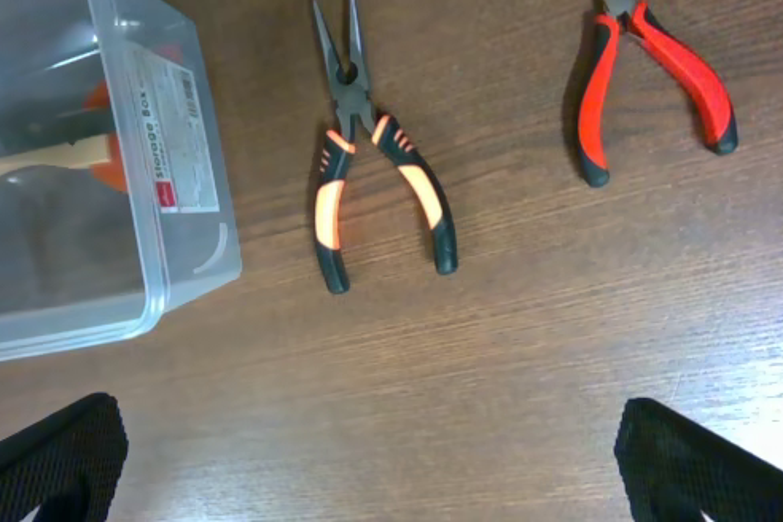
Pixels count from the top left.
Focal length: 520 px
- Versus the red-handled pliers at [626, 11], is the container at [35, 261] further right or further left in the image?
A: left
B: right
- A
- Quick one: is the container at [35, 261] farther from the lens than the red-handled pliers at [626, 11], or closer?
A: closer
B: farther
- B
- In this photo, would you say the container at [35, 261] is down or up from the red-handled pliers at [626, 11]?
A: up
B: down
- B
